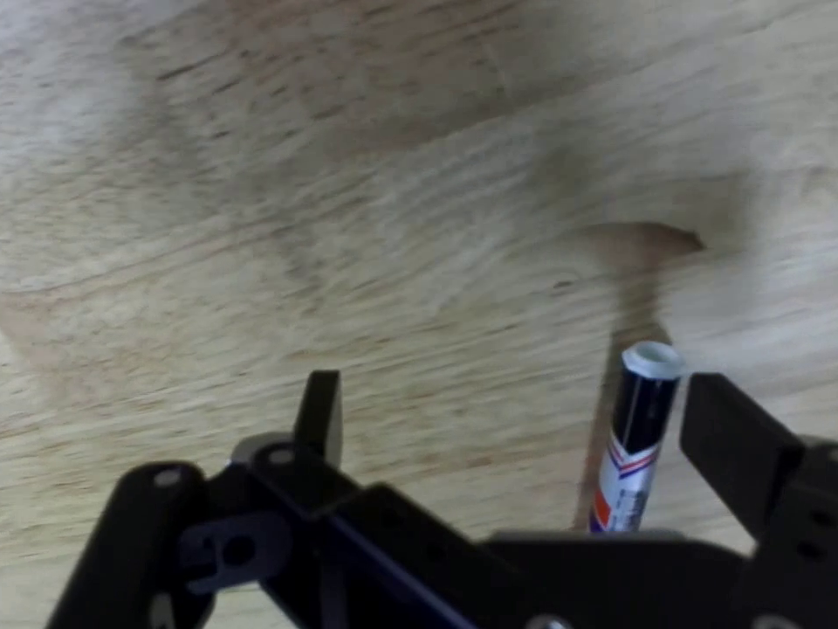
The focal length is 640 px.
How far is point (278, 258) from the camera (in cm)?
19.3
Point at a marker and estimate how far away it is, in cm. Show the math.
Pixel: (629, 450)
Edges: (610, 433), (660, 443)
Size in the image = sqrt((660 - 610)**2 + (443 - 433)**2) = 51 px
Actual size ~ 1.4 cm
Depth = focal length * actual size / size in the image = 640 * 1.4 / 51 = 17.6 cm
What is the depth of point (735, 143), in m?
0.159
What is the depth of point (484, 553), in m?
0.084
